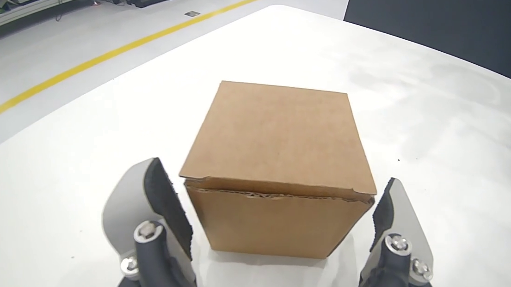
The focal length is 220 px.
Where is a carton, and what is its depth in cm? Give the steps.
Pixel: (274, 173)
Edge pixels: (184, 162), (374, 180)
Apparent span = √((374 - 184)² + (180 - 162)²) = 191 px
Actual span ≈ 8.3 cm
Distance from the camera = focal length · actual span / apparent span = 220 · 8.3 / 191 = 9.6 cm
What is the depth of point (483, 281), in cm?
15.2
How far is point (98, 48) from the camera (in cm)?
157.5
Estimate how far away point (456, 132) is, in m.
0.26
